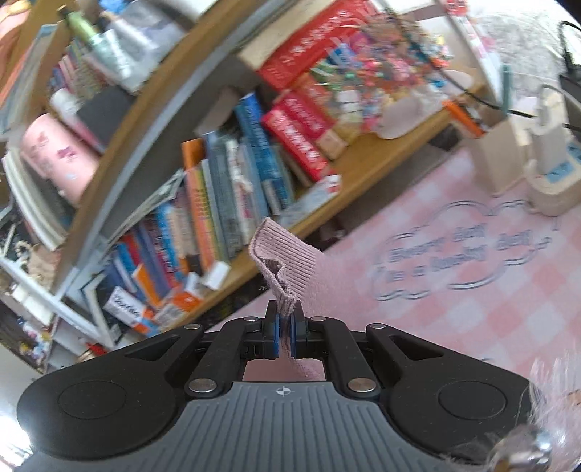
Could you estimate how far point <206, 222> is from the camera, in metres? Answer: about 0.460 metres
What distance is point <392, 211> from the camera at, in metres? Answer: about 0.321 metres
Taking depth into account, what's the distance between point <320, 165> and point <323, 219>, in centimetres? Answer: about 8.8 centimetres
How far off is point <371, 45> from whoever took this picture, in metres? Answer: about 0.261 metres
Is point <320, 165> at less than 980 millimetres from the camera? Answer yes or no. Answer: yes
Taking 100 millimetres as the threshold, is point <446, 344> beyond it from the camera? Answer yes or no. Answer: yes
